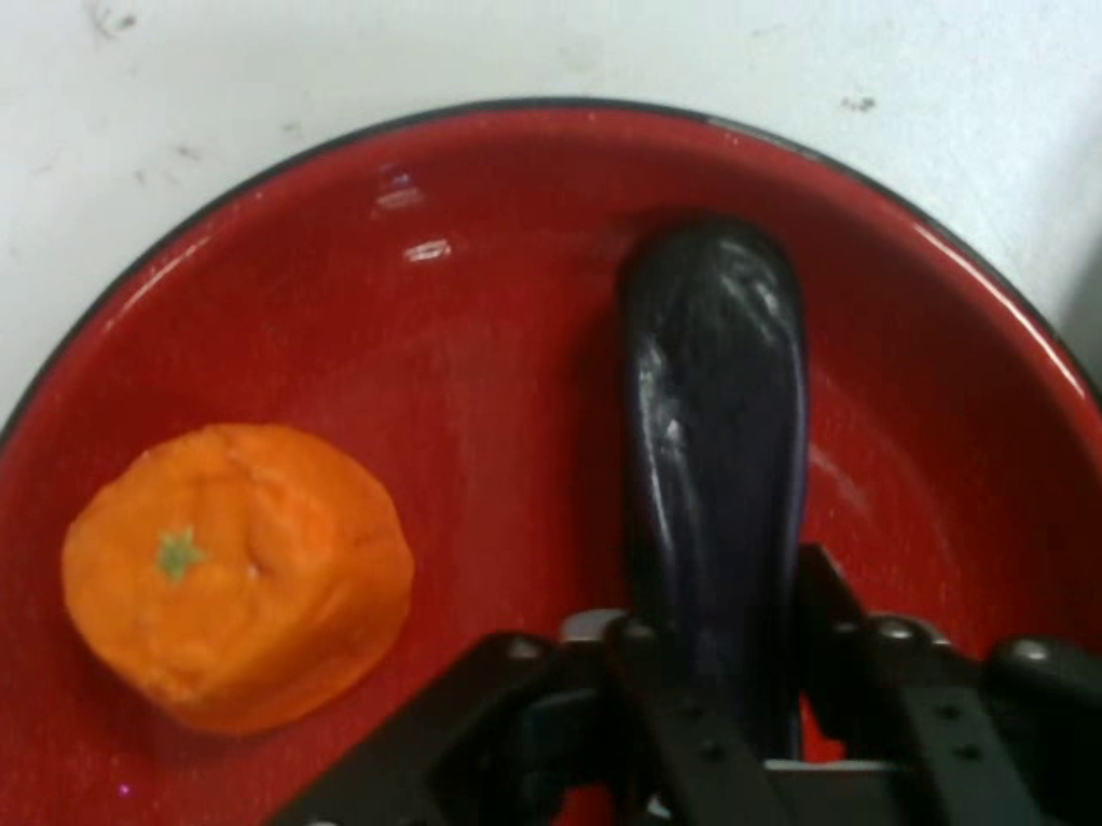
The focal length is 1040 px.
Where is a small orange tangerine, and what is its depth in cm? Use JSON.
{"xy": [238, 575], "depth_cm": 19.5}
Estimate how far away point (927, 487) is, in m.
0.224
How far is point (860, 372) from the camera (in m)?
0.227
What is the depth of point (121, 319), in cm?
21.8
